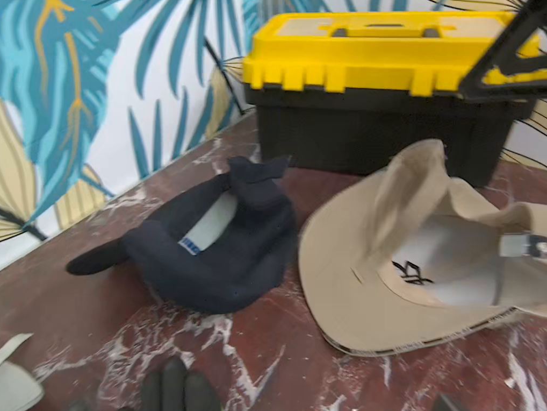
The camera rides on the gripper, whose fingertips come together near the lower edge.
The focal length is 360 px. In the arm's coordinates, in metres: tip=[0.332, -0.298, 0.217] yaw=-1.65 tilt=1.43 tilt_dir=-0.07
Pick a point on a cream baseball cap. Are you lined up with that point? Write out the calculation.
Cream baseball cap: pixel (422, 266)
Spot straight below the gripper: below the picture
Gap right in the picture ~ 0.153 m
Gap up in the picture ~ 0.220 m
Picture right, in the arm's axes = (cos(yaw), sin(yaw)) = (cos(-1.65), sin(-1.65)) = (-0.079, -0.997)
Picture up, in the arm's axes = (-sin(yaw), cos(yaw)) = (0.997, -0.079)
Move = gap right * picture right + gap up * picture up = 0.153 * (-0.079, -0.997) + 0.220 * (0.997, -0.079) = (0.207, -0.170) m
New position = tip + move = (0.332, -0.298) + (0.207, -0.170) = (0.539, -0.468) m
Distance to move = sqrt(0.207**2 + (-0.170)**2) = 0.268 m
Lined up (within 0.02 m)? 0.268 >= 0.02, so no
